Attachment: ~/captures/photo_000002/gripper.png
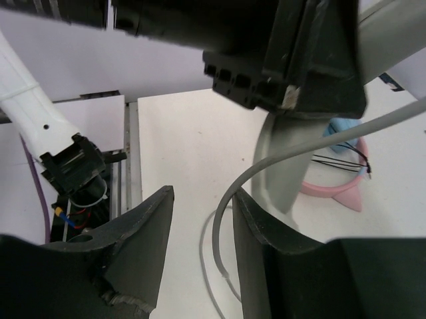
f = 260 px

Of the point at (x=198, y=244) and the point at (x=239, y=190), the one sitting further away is the point at (x=198, y=244).
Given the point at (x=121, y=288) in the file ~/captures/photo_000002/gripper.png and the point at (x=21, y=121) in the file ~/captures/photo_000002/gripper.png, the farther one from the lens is the point at (x=21, y=121) in the file ~/captures/photo_000002/gripper.png.
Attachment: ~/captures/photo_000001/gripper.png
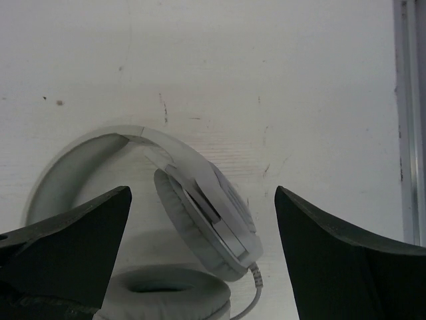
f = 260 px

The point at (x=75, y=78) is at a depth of 284 millimeters.
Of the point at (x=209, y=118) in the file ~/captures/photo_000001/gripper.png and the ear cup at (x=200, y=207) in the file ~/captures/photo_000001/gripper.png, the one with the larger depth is the point at (x=209, y=118) in the file ~/captures/photo_000001/gripper.png.
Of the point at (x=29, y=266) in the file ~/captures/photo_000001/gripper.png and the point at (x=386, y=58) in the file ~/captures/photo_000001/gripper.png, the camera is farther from the point at (x=386, y=58) in the file ~/captures/photo_000001/gripper.png.
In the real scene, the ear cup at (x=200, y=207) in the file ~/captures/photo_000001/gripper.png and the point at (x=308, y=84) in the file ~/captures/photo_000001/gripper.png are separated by 213 millimeters, point to point.
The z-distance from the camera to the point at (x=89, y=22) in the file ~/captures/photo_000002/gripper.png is 99 millimeters.
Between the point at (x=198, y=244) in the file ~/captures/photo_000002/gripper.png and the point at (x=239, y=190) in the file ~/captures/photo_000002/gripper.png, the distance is 318 millimeters.
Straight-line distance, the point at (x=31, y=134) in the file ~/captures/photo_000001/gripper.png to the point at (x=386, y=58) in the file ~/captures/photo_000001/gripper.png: 428 millimeters.
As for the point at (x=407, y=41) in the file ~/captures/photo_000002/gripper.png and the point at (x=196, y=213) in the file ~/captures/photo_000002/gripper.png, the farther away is the point at (x=196, y=213) in the file ~/captures/photo_000002/gripper.png.
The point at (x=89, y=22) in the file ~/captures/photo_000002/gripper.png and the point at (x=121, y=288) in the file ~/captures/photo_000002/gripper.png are 95 millimeters apart.
